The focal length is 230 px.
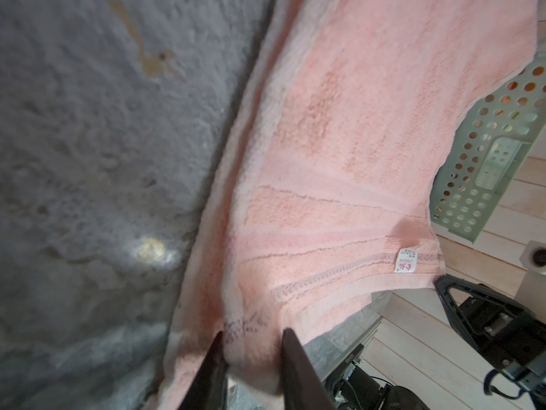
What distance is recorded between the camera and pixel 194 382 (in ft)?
0.215

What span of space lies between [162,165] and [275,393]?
75mm

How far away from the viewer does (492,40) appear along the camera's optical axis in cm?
21.0

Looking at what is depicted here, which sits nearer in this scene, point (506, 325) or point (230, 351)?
point (230, 351)

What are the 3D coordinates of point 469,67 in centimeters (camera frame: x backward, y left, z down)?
(-20.6, -16.1, -10.6)

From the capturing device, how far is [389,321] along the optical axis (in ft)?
2.408

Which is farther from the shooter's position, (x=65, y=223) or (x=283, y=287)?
(x=283, y=287)

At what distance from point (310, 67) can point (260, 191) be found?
0.039 metres

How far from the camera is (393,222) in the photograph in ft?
0.799

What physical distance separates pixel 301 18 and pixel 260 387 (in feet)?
0.344

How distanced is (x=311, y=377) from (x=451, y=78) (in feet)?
0.679

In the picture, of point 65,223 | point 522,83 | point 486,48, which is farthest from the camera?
point 522,83

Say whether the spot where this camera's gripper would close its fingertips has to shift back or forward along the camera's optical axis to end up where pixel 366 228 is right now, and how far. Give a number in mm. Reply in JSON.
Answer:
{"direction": "forward", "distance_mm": 91}

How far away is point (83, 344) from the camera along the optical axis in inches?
2.30

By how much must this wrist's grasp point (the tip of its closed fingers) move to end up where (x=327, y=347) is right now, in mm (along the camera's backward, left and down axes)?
(-197, -75, 114)

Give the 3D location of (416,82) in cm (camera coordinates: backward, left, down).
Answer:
(-13.3, -7.7, -6.2)

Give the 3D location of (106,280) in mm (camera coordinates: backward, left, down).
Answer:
(-57, 44, 19)

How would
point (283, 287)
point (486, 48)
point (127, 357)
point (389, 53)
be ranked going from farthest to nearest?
1. point (486, 48)
2. point (283, 287)
3. point (389, 53)
4. point (127, 357)

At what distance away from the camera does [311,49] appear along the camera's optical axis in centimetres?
6.8

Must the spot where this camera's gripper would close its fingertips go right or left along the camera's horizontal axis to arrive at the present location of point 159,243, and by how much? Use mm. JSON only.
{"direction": "left", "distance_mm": 25}

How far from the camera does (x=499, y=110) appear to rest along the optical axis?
323 millimetres

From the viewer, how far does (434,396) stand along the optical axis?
0.652 metres

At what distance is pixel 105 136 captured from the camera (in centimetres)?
4.7

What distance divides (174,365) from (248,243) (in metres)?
0.053

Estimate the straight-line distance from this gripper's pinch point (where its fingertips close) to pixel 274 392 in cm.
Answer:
2.1

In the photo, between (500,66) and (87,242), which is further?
(500,66)
